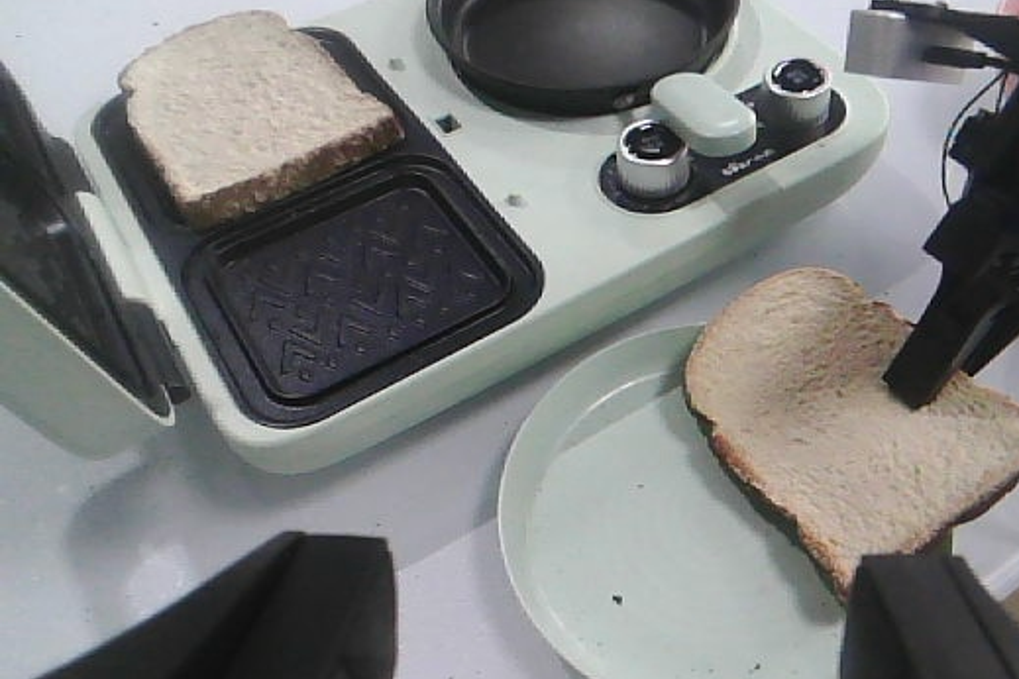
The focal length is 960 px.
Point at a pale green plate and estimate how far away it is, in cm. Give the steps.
Location: (652, 575)
Edges: (532, 620), (752, 508)
Size in the image = √((752 − 532)² + (620 − 508)²) = 247 px
Physical size ≈ 10.4 cm
Depth = focal length × physical size / size in the image = 960 × 10.4 / 247 = 40.4 cm
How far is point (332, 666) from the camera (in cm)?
9.0
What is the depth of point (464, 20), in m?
0.526
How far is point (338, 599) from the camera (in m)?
0.099
